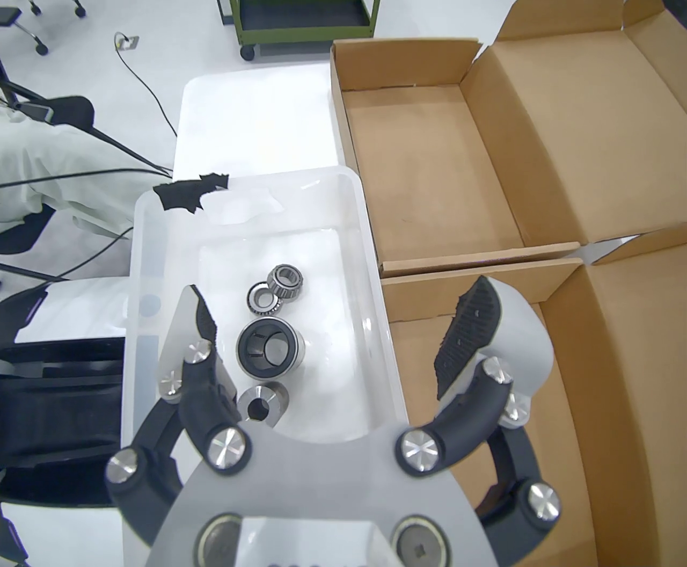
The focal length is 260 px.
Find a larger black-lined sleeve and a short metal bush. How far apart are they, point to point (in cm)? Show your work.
Larger black-lined sleeve: pixel (271, 347), depth ~ 22.1 cm
Short metal bush: pixel (260, 406), depth ~ 21.0 cm
Difference in the image plane ~ 4.7 cm
Depth difference = 22.1 - 21.0 = 1.1 cm
Total distance = sqrt(difference in the image plane**2 + depth difference**2) = sqrt(4.7**2 + 1.1**2) = 4.8 cm
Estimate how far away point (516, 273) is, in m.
0.232
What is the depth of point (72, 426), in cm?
46.6
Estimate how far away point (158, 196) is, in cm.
21.9
